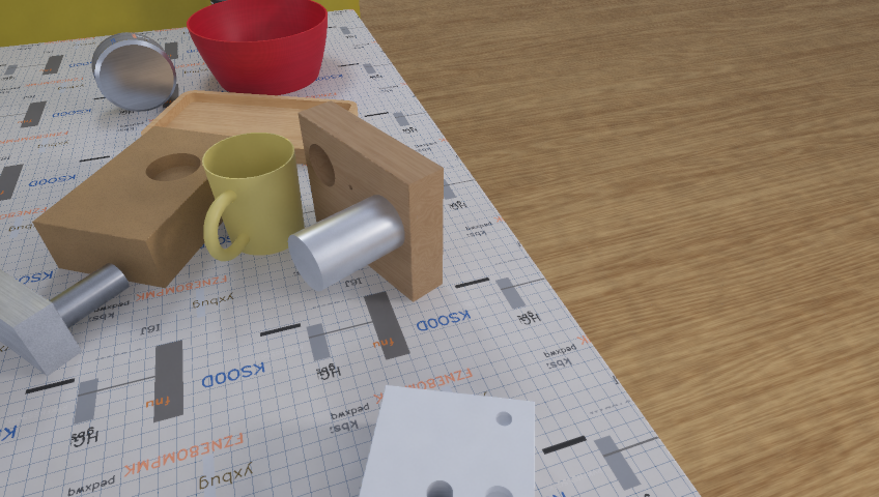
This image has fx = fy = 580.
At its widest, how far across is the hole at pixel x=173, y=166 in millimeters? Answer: 46 mm.
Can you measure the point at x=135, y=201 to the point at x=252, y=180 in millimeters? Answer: 109 mm.
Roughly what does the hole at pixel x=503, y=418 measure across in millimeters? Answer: 9 mm.
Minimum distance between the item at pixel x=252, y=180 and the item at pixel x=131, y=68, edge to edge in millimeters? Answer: 261 mm.
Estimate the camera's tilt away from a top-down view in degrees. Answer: 50°.
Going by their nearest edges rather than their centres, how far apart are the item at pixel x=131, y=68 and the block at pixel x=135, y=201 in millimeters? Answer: 142 mm.
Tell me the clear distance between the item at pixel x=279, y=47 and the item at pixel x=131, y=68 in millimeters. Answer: 34 mm.
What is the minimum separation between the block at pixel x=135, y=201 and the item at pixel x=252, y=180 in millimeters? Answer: 11 mm.
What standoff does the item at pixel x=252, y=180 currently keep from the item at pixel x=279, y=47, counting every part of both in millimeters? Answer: 221 mm.
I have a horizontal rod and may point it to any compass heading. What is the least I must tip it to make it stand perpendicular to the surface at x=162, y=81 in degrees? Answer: 0°.
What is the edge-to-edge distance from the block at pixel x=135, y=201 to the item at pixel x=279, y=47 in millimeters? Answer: 153 mm.
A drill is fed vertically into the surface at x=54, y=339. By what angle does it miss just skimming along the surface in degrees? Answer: 0°.
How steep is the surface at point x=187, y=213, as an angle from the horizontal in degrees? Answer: 90°.
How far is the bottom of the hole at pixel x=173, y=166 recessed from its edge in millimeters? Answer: 13 mm.
